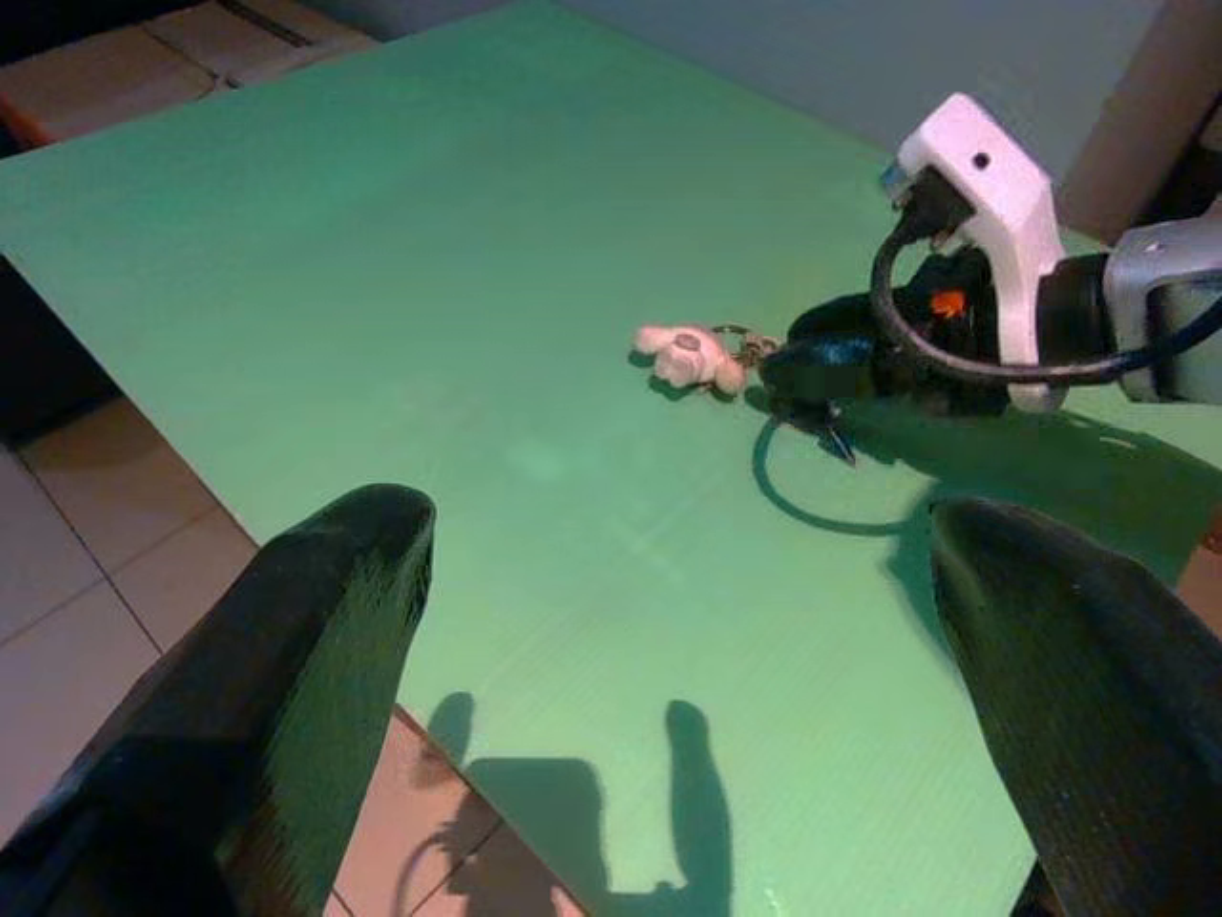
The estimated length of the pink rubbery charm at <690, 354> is 0.049 m.
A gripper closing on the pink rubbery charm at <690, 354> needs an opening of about 0.029 m.
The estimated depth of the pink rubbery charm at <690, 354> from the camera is 0.349 m.
